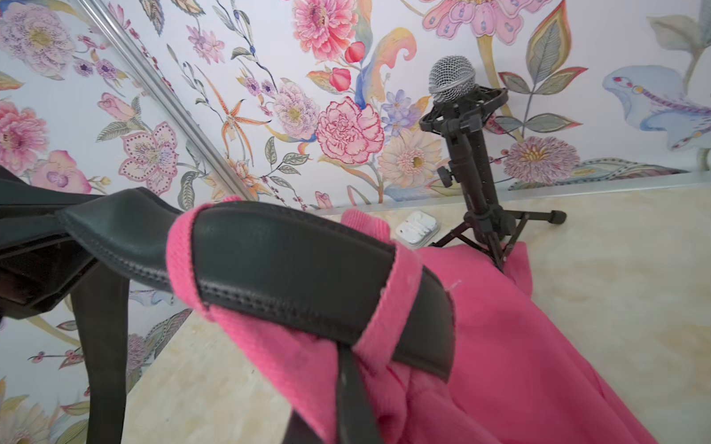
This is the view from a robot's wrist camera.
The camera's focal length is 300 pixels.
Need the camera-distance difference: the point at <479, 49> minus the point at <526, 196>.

-2.9 in

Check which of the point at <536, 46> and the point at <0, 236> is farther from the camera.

the point at <536, 46>

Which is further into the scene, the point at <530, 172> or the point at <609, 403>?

the point at <530, 172>

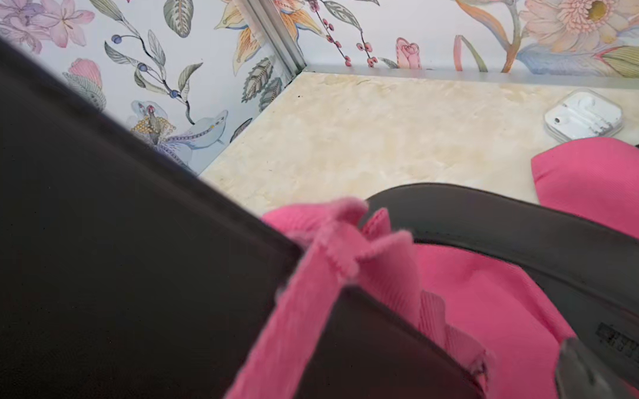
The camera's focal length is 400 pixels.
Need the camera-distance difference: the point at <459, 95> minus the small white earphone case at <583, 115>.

5.2 in

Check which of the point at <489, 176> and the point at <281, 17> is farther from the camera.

the point at <281, 17>

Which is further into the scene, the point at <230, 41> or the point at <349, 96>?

the point at <230, 41>

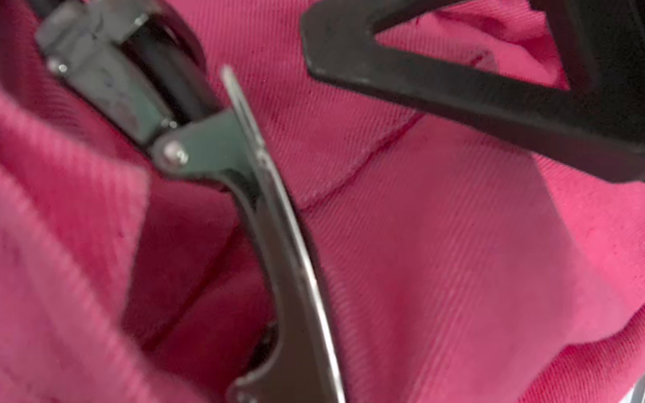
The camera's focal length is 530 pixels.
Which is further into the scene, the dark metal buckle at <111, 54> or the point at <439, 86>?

the point at <439, 86>

